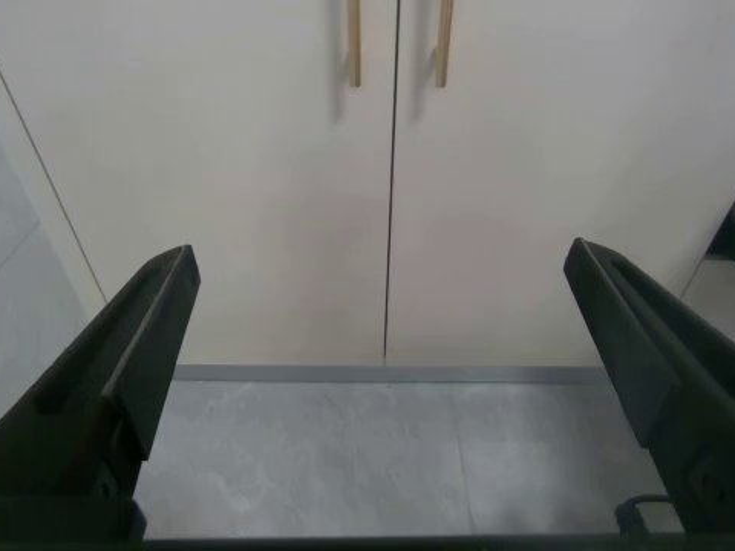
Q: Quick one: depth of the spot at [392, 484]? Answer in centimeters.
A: 75.5
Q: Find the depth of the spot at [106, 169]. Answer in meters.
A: 0.536
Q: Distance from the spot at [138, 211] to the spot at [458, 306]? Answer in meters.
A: 0.437
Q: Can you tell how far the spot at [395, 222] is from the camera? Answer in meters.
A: 0.602
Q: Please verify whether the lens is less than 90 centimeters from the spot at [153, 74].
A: yes
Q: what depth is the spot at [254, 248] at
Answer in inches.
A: 24.4
